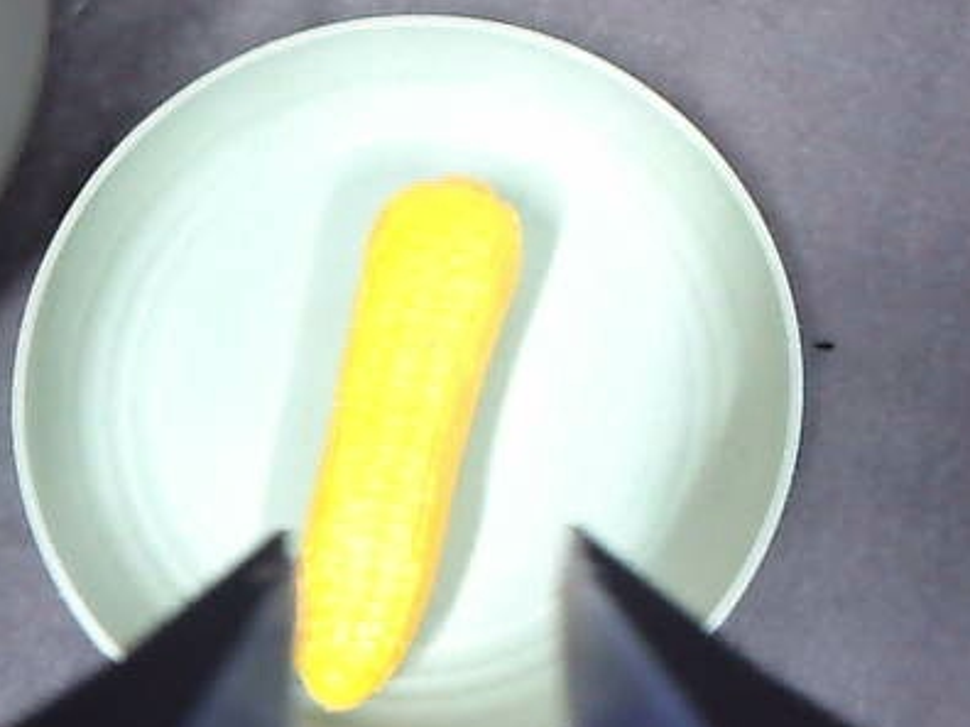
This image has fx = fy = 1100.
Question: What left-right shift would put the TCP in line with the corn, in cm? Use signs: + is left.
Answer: 0.4

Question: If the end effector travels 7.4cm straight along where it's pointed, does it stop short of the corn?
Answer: yes

